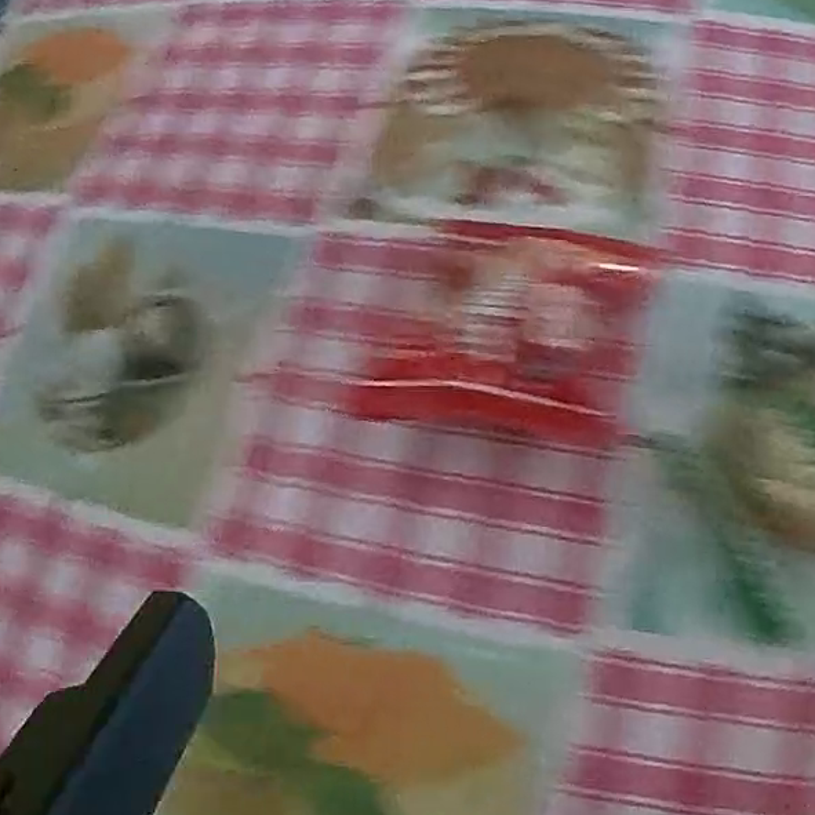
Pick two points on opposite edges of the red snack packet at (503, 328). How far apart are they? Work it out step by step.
Actual size ≈ 7.6 cm
Edge pixels: (399, 315), (625, 345)
Size in the image = √((625 - 399)² + (345 - 315)²) = 228 px
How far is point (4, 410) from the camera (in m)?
0.283
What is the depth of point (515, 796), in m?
0.210
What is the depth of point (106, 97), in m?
0.354
